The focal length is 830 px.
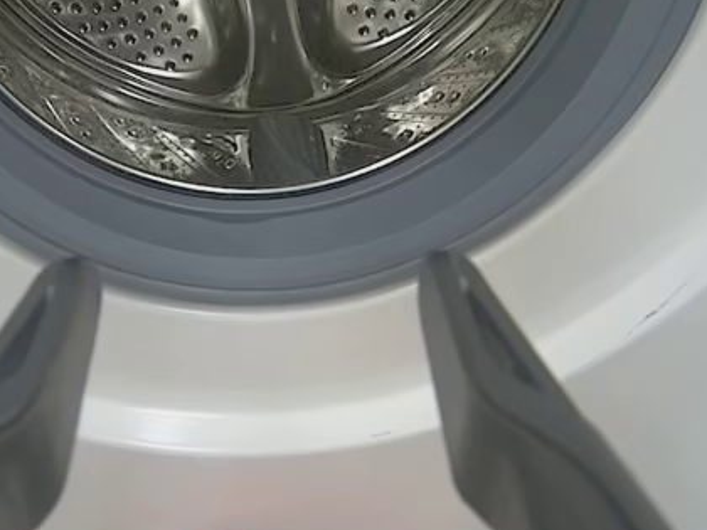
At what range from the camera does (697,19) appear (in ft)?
1.097

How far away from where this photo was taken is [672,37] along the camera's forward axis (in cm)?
33.3

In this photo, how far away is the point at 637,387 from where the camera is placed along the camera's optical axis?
0.427 m

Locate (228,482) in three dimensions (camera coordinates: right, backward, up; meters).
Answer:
(-0.065, -0.436, -0.114)

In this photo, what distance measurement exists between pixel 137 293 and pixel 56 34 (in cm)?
37.7

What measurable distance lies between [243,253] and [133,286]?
0.053 metres

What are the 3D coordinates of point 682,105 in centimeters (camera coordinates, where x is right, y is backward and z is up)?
(13.7, -35.5, 6.7)

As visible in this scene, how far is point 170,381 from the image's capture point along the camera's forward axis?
16.34 inches

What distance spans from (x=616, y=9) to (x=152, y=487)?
0.319 metres

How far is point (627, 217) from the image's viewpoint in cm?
38.7

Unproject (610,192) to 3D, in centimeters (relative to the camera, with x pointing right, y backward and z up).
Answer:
(11.4, -37.9, 3.3)

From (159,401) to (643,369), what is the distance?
0.240 m

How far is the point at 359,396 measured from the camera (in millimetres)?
433

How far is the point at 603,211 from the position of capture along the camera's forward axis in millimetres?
384

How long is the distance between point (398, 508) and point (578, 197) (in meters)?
0.199

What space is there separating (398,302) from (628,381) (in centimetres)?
12.1

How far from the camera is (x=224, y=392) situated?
1.389 feet

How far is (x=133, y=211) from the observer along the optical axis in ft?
1.275
